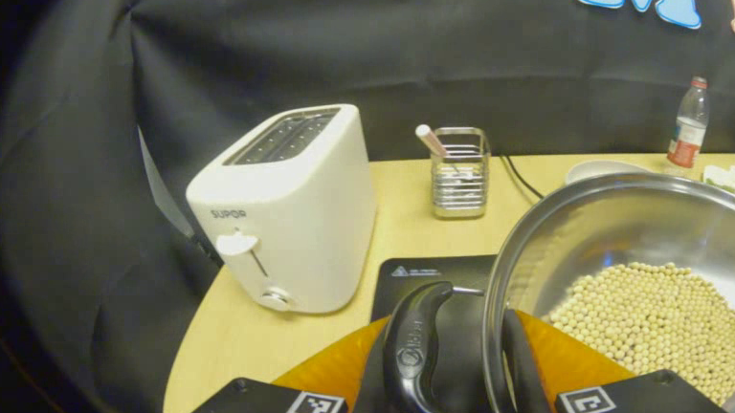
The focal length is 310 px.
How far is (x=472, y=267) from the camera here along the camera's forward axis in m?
0.262

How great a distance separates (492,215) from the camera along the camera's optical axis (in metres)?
0.401

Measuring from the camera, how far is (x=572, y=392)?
0.178 ft

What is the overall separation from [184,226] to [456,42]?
0.807 meters

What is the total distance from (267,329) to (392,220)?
0.780 feet

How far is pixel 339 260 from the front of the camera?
0.933 ft

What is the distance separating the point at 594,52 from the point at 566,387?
0.607 m

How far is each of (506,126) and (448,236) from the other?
0.941ft

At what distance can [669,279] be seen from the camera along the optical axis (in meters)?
0.155

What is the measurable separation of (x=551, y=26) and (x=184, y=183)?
859 millimetres

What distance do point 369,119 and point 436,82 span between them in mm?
140

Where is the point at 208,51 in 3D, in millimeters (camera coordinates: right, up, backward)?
(-331, 316, -458)

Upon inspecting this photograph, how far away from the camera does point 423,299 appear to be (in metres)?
0.132

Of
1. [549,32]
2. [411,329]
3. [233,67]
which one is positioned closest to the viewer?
[411,329]

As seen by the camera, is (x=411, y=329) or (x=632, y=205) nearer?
(x=411, y=329)

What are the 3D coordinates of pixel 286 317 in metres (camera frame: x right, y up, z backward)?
(-0.096, -0.139, -0.315)

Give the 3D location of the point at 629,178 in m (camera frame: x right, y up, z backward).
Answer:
(0.205, 0.023, -0.176)

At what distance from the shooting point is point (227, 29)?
1.419 ft

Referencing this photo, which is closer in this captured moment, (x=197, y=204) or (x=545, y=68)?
(x=197, y=204)

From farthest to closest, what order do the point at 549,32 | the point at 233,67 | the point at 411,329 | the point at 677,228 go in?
1. the point at 233,67
2. the point at 549,32
3. the point at 677,228
4. the point at 411,329

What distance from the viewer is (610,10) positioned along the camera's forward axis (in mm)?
313

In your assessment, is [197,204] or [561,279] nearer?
[561,279]

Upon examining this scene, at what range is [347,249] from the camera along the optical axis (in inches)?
11.97
